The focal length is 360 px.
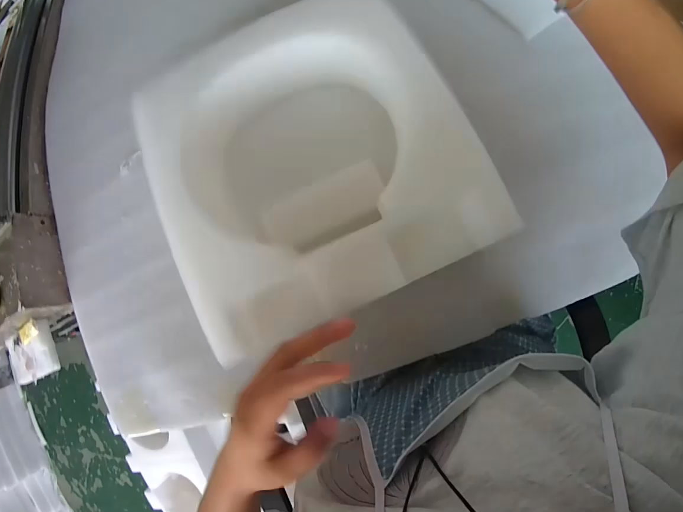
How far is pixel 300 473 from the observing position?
198 mm

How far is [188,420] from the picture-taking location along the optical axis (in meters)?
0.372

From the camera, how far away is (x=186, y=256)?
26.4 cm

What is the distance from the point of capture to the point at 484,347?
0.414 metres

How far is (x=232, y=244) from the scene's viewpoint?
0.261m

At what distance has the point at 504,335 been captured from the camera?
0.441 metres

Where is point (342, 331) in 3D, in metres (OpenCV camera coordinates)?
(0.001, 0.046, 0.218)

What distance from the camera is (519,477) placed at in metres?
0.143

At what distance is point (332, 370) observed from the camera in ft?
0.628

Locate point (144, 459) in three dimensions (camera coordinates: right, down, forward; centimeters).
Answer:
(-54.7, 53.6, 76.4)

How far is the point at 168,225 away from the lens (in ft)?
0.881
